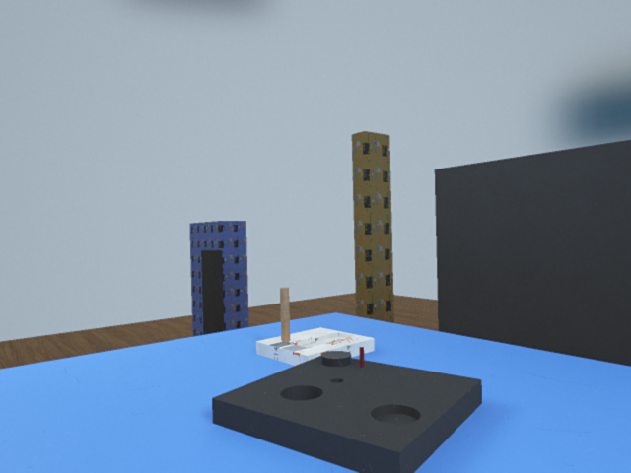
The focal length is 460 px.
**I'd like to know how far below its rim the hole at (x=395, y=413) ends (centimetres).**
0.6 centimetres

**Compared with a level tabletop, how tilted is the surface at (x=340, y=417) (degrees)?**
0°

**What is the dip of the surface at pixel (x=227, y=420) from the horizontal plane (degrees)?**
90°

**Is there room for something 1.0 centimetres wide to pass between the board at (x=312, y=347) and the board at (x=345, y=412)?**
yes

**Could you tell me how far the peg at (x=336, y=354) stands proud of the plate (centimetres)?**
0.8 centimetres

